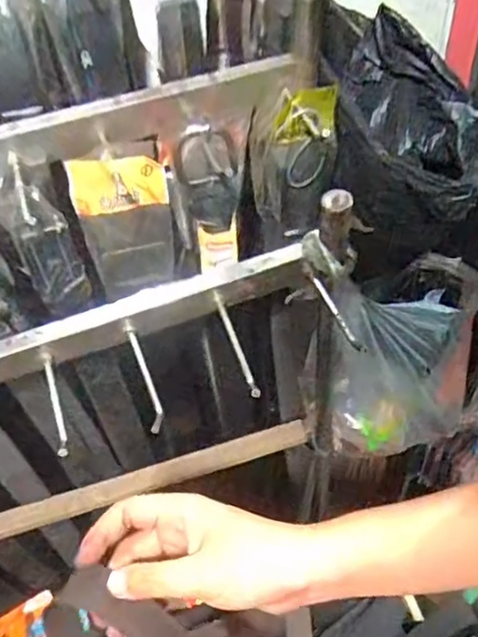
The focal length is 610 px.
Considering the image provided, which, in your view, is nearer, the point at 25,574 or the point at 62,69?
the point at 62,69

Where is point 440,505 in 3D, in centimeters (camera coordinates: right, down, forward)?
(14.0, 13.2, 40.6)

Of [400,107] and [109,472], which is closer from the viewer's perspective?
[400,107]

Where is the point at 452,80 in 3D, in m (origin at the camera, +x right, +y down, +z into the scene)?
(0.181, -0.195, 0.538)

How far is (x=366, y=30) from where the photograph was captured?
1.929 ft

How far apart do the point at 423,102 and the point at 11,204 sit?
348mm

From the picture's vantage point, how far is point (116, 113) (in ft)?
1.61

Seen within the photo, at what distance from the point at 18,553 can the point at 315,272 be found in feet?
2.11

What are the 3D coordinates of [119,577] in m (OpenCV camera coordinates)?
(-0.077, 0.168, 0.374)

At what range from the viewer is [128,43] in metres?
0.56

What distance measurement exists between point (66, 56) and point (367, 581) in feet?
1.56

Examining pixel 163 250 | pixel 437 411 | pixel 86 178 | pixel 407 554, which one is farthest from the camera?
pixel 437 411

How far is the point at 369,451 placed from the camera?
0.70 meters

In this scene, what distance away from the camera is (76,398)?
64.2cm

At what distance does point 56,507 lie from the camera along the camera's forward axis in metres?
0.66

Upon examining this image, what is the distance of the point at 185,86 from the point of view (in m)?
0.50

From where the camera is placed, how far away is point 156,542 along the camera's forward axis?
1.329ft

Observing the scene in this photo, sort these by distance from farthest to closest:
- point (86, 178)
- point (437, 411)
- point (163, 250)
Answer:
point (437, 411)
point (163, 250)
point (86, 178)

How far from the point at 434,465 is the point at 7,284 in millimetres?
845

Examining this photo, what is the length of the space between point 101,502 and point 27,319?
0.24m

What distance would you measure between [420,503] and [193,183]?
306mm

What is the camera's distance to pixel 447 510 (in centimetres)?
40.2

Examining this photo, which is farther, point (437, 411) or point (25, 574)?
point (25, 574)
